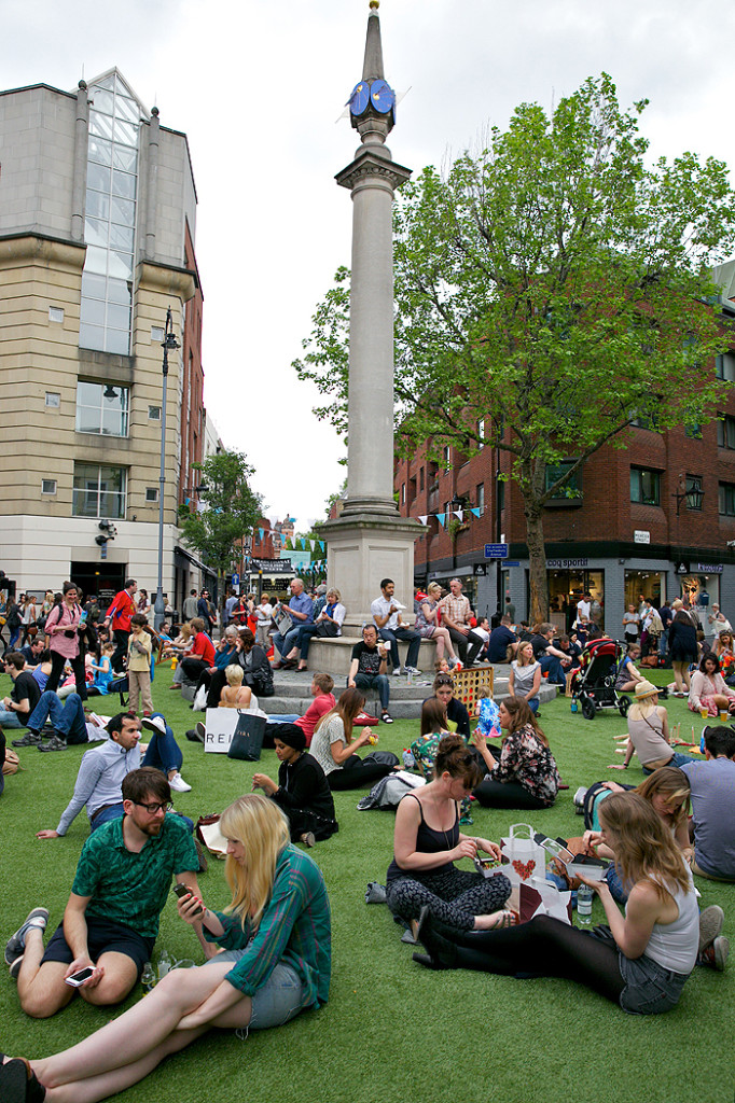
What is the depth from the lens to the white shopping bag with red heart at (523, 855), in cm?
457.8
